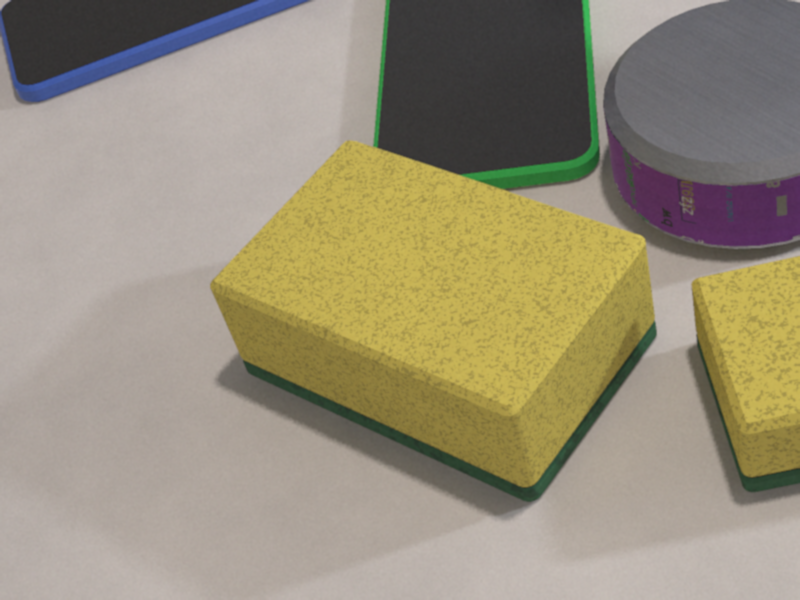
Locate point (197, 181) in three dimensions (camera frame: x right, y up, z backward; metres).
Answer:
(-0.072, 0.042, -0.516)

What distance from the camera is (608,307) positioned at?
1.278 ft

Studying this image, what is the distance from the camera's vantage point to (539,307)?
38.6 centimetres

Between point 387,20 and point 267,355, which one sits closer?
point 267,355

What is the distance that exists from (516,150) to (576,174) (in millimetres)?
22

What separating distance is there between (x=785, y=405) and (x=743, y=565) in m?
0.04

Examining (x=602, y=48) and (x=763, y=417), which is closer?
(x=763, y=417)

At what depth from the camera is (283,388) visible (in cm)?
43.8

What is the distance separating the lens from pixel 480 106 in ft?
1.63

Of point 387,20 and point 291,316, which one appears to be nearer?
point 291,316

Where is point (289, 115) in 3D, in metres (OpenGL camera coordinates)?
(-0.040, 0.067, -0.530)

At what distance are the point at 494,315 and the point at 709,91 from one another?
0.11 m

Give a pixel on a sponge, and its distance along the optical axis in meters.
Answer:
(442, 313), 0.392 meters

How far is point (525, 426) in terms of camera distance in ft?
1.22

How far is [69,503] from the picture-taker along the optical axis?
428 millimetres

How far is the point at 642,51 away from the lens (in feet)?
1.50

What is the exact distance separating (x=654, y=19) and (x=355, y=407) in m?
0.20

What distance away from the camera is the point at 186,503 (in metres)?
0.42
